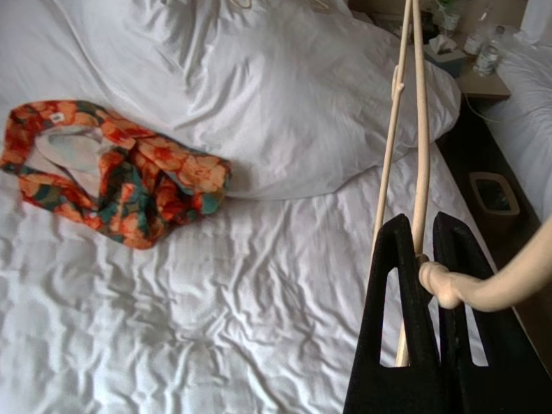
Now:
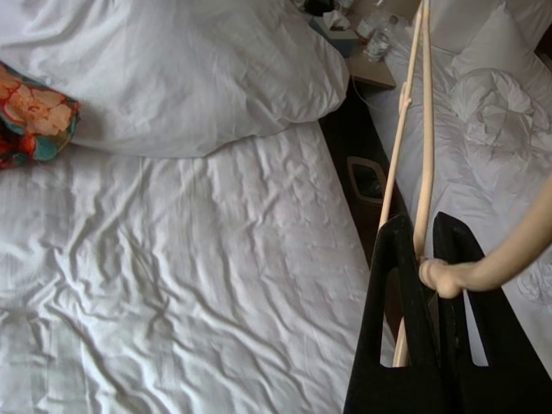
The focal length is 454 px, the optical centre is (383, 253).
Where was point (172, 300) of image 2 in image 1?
[317, 324]
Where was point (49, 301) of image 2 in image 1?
[221, 331]
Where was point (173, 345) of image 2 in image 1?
[321, 365]
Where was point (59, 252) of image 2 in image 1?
[225, 289]
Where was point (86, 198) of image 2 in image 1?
[242, 241]
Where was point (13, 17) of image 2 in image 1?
[180, 103]
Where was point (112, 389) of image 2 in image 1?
[274, 406]
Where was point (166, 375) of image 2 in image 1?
[318, 393]
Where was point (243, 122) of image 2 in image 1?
[364, 155]
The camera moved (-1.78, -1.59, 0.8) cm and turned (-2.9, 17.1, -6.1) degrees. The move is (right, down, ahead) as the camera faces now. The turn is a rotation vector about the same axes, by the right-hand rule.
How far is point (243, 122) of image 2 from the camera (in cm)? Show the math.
In image 1: (364, 155)
Lens distortion: small
Corrected for the turn = (364, 155) rotated by (2.9, -17.1, 6.1) degrees = (234, 115)
Parallax in x = 234 - 243 = -9 px, too small to triangulate
Estimated depth ≈ 100.0 cm
